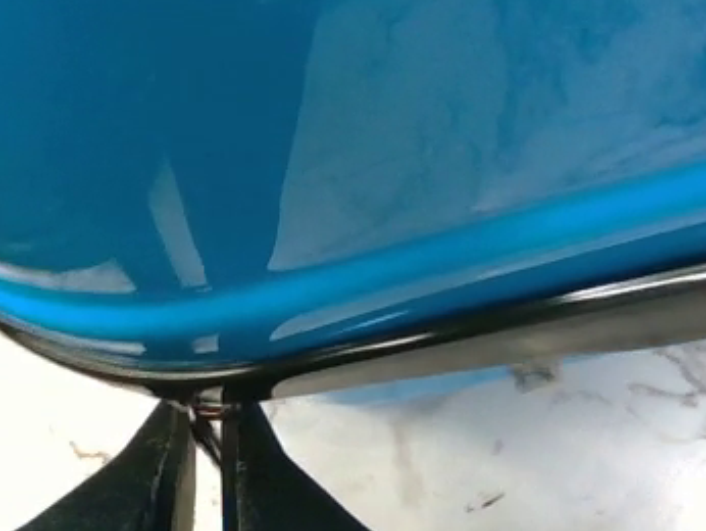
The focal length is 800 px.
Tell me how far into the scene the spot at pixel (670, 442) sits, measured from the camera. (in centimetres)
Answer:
21.0cm
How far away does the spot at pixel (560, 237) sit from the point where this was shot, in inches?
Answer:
3.4in
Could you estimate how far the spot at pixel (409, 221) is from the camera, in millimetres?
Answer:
83mm
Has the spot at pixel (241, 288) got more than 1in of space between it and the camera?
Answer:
yep
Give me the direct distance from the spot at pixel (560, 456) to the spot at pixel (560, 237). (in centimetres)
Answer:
14.3cm
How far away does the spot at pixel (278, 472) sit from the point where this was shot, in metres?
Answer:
0.101m
